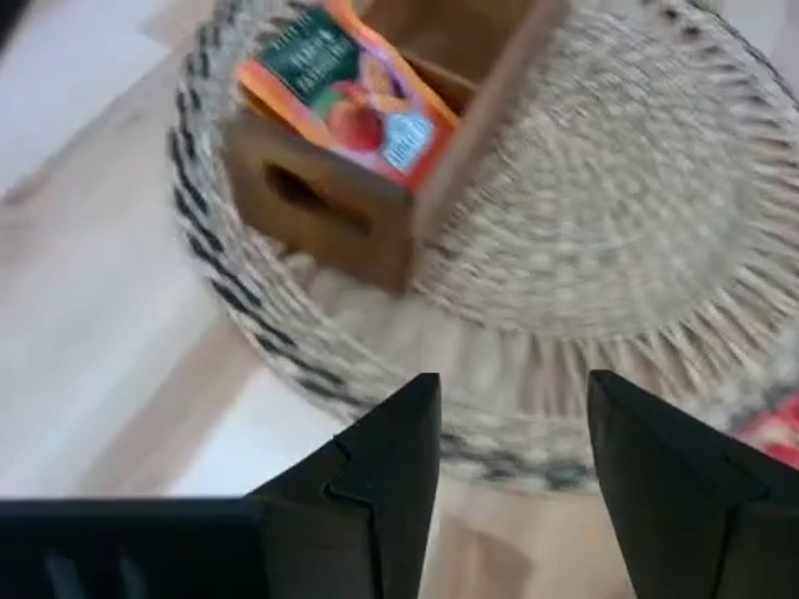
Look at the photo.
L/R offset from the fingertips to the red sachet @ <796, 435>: right: 13.6 cm
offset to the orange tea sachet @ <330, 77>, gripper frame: left: 6.2 cm, up: 6.7 cm and forward: 12.1 cm
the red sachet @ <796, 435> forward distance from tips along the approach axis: 10.9 cm
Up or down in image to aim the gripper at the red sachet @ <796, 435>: down
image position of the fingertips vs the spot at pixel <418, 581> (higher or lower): higher
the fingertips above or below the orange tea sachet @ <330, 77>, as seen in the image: below
